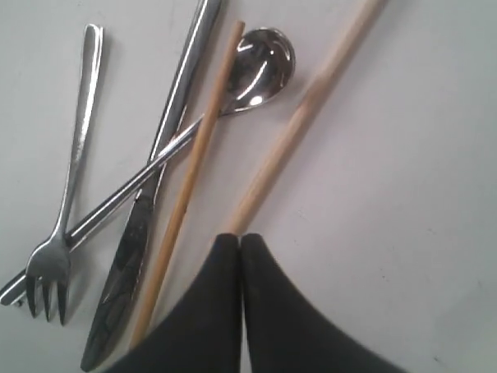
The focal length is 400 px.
The fork at (x=70, y=189) is located 131 millimeters from the end effector's fingertips.
